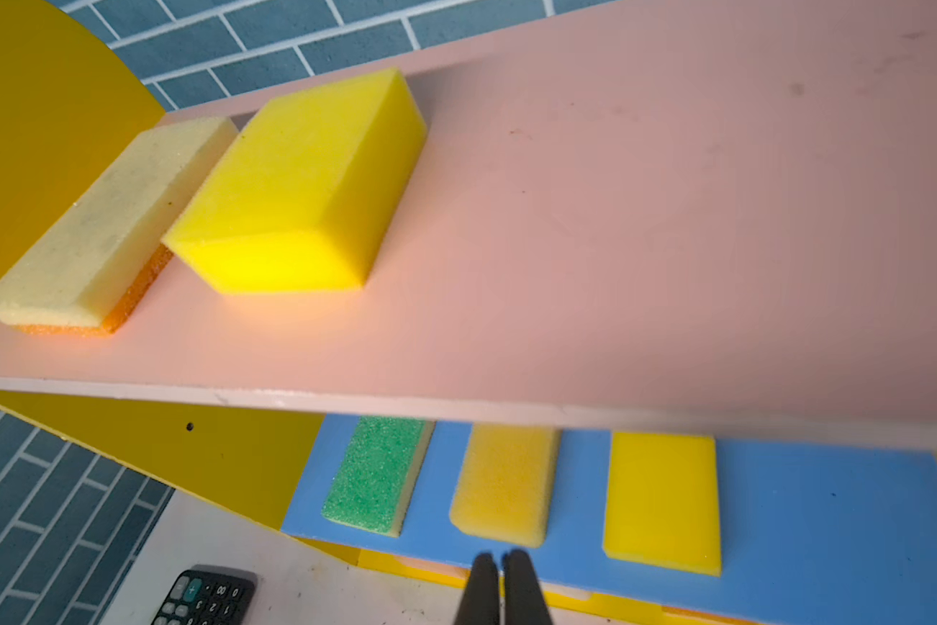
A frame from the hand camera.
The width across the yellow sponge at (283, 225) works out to 10.2 cm.
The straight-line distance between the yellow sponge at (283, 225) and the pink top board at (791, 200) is 15.4 cm.
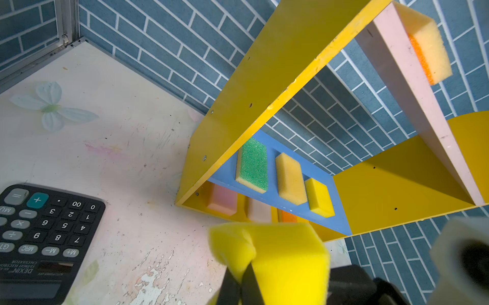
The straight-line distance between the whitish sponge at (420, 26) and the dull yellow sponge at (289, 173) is 29.2 cm.
